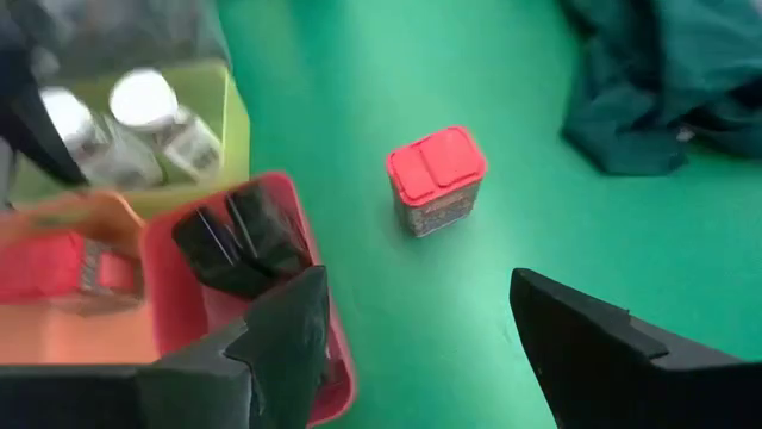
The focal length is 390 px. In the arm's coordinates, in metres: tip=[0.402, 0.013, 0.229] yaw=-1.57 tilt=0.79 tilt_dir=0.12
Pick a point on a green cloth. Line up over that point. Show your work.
Green cloth: at (670, 78)
Going straight down, the gripper lands at: (431, 352)
Offset right in the picture ≈ 0.207 m
Offset up in the picture ≈ 0.206 m
Picture right, in the arm's axes = (cos(yaw), sin(yaw)) = (cos(-1.57), sin(-1.57)) = (0.001, -1.000)
Picture up, in the arm's axes = (-sin(yaw), cos(yaw)) = (1.000, 0.001)
Move = offset right × picture right + offset up × picture up = 0.207 × (0.001, -1.000) + 0.206 × (1.000, 0.001) = (0.206, -0.207) m
New position = tip + move = (0.402, 0.013) + (0.206, -0.207) = (0.608, -0.194) m
Distance to move = √(0.206² + (-0.207)²) = 0.292 m
Already lined up (within 0.02 m)? 0.292 ≥ 0.02, so no
